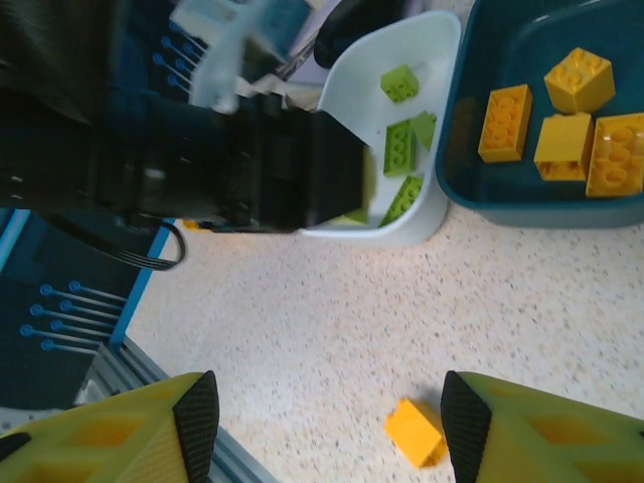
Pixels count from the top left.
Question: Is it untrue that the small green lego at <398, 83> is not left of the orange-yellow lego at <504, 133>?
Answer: yes

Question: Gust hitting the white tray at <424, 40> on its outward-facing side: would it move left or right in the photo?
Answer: left

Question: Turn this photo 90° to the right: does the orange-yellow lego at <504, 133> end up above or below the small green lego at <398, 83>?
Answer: below

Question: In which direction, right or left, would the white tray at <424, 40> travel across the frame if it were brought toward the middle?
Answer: left

